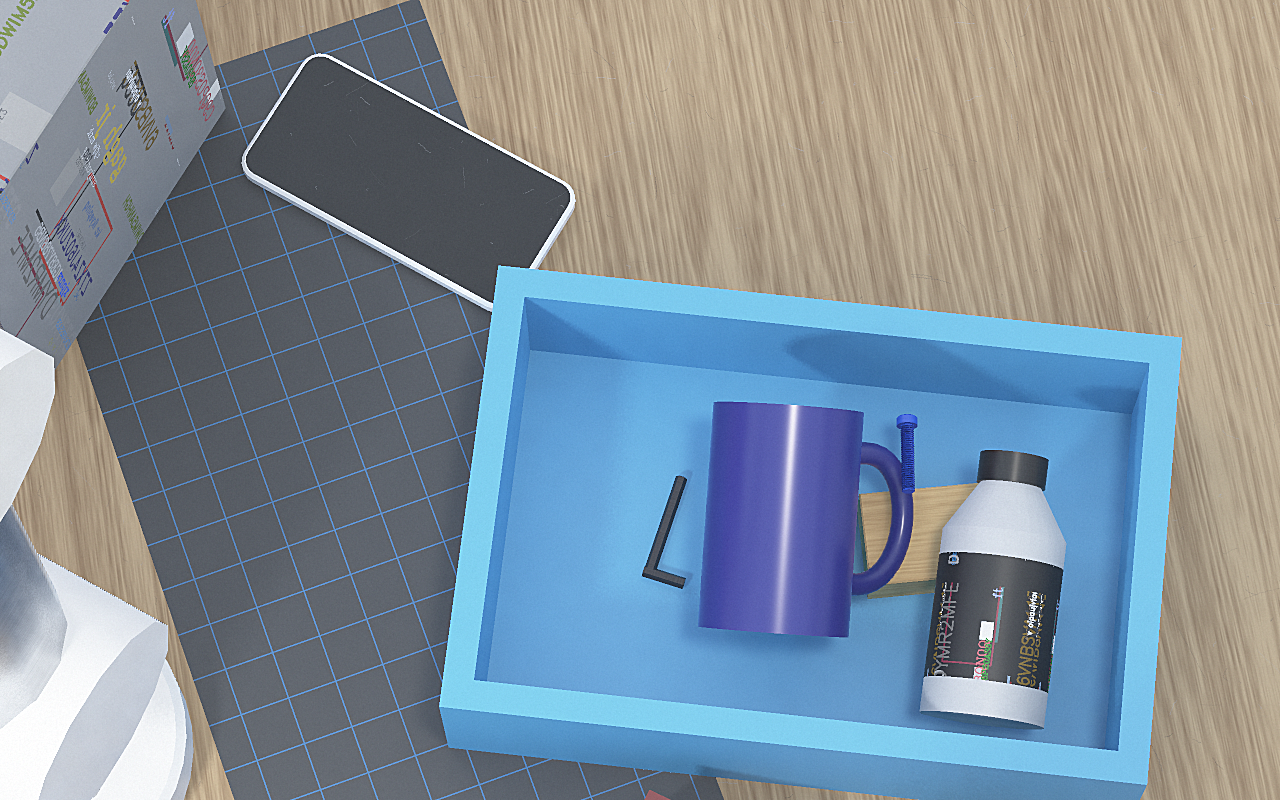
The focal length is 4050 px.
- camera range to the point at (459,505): 1.82 metres
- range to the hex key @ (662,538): 1.81 metres
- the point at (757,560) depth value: 1.72 metres
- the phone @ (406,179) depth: 1.86 metres
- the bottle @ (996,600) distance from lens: 1.73 metres
